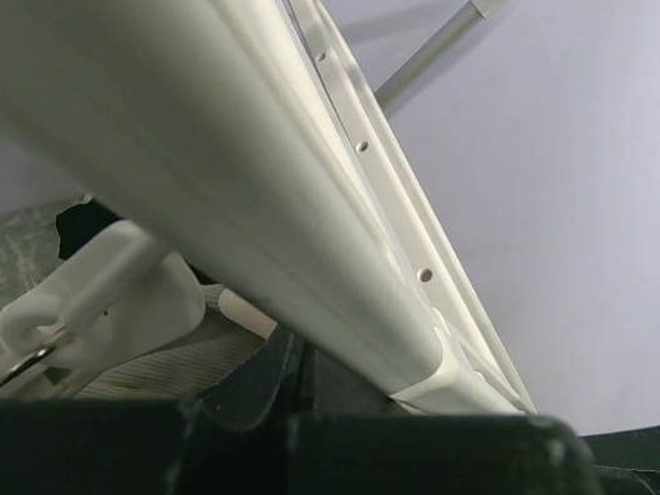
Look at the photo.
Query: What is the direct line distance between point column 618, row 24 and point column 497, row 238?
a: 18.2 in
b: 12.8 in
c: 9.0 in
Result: c
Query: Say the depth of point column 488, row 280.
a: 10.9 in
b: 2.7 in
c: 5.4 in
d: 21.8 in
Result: d
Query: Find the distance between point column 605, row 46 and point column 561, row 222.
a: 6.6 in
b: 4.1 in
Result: a
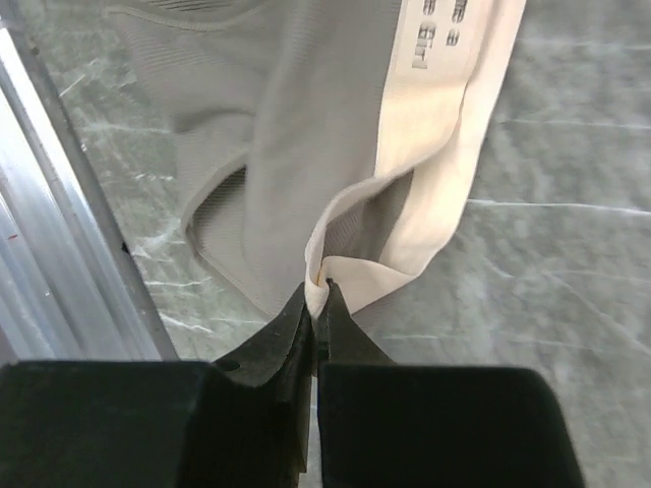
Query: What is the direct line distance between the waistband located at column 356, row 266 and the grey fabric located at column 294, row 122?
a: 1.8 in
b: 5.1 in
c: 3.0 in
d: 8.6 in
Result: c
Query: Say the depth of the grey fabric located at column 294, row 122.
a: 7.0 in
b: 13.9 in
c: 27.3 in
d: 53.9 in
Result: a
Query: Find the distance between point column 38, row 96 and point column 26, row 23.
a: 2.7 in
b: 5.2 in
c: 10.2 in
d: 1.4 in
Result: d
